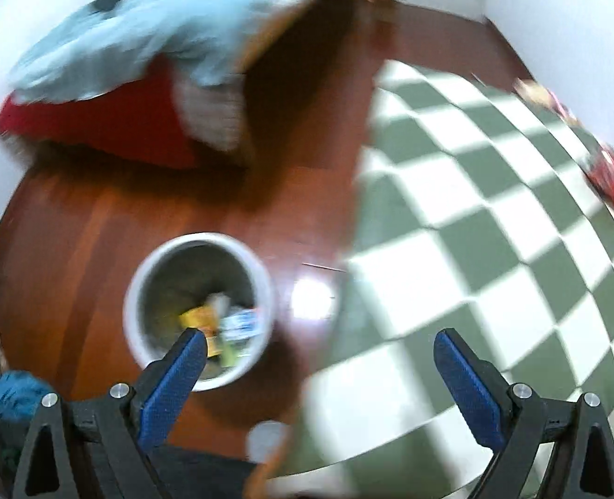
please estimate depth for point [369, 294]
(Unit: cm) 21.5 cm
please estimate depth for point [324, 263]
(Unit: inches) 26.7 in
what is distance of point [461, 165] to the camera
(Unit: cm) 26.5 cm
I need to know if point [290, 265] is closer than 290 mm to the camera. no
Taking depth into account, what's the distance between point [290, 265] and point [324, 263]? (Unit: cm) 8.1 cm
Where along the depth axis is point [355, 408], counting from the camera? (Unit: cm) 18.0 cm
